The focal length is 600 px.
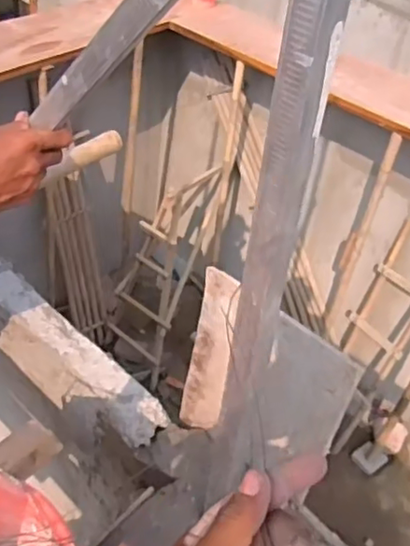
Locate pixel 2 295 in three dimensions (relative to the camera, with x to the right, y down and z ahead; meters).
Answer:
(-0.379, 0.040, 1.125)

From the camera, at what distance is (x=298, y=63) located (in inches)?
16.12

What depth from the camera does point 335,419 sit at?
0.780 metres

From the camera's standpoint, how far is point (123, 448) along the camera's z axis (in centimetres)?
103.8

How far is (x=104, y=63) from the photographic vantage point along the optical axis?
0.539 metres

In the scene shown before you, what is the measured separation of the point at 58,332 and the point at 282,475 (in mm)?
793

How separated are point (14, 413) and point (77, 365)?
356 mm

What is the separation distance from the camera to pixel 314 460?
353 mm

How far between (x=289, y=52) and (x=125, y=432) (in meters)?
0.732

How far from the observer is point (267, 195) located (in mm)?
496

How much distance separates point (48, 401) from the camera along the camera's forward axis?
1.116 m

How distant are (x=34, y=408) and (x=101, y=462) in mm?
185

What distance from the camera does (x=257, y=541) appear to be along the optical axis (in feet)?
1.136

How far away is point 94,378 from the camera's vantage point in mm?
1029

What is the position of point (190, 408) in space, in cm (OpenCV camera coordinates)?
(-2.3, 22.0, 100.6)

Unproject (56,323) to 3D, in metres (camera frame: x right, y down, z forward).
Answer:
(-0.269, 0.089, 1.095)

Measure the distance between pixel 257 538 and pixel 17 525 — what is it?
0.402 metres

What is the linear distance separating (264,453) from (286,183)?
1.767 ft
